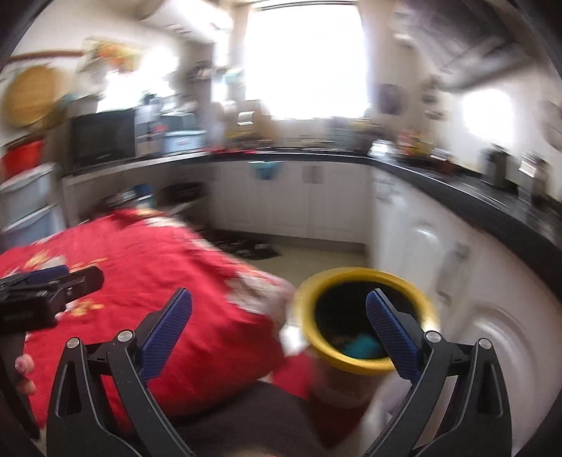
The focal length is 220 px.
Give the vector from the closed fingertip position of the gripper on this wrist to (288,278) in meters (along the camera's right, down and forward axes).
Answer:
(0.058, 0.260, 1.202)

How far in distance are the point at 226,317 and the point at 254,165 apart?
1.297 metres

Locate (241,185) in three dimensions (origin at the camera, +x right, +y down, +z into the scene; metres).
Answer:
(-0.290, -0.351, 1.626)

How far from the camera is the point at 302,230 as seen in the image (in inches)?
64.66

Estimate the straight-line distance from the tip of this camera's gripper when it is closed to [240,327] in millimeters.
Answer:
174

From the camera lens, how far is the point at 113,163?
2.568 feet

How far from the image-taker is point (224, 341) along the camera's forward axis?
0.794 feet

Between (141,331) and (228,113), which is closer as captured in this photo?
(141,331)

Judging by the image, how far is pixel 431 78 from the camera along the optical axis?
106.0cm

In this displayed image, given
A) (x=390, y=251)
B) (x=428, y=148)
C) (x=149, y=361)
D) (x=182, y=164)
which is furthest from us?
(x=182, y=164)

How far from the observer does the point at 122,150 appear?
773 millimetres

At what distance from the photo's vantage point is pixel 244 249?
65.63 inches

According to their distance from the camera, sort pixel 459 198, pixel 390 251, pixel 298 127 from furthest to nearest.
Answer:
pixel 298 127
pixel 390 251
pixel 459 198

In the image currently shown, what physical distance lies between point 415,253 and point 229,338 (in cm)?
53.2

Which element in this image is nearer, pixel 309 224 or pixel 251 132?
pixel 309 224

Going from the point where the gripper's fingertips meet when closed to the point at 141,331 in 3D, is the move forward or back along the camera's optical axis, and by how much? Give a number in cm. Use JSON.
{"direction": "back", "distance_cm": 6.3}

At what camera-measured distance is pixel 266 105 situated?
6.019 feet

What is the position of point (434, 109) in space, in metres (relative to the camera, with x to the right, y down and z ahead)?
(1.215, -0.949, 1.155)

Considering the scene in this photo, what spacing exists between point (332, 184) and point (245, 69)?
1.557 metres

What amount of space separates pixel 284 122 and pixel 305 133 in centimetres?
23.2

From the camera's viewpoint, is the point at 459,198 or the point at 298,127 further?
the point at 298,127

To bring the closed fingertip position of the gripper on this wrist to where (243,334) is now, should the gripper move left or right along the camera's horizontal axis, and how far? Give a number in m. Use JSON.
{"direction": "left", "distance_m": 0.050}

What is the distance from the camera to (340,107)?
173.5cm

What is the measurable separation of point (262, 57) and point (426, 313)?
2455 mm

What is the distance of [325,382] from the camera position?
35.3 cm

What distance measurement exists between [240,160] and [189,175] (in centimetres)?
52.2

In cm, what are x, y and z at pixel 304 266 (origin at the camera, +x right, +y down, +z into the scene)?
(16.8, 24.3, 145.2)
